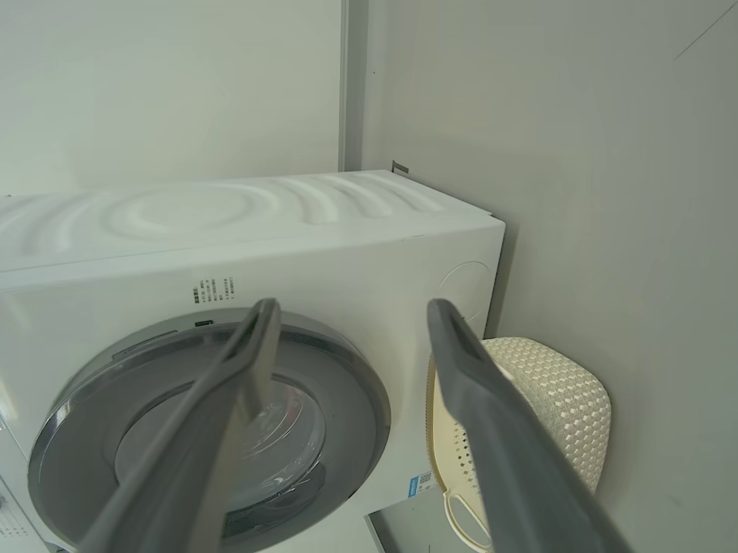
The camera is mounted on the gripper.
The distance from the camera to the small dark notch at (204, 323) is 16.4 in.
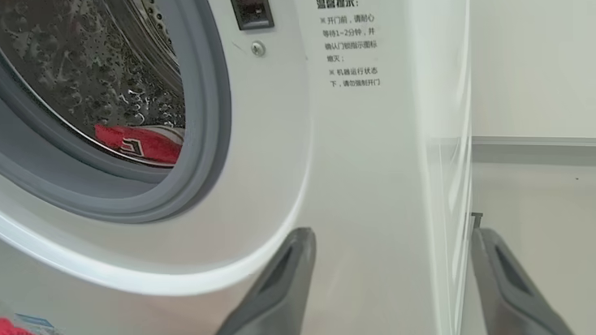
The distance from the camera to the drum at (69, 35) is 23.0 in.
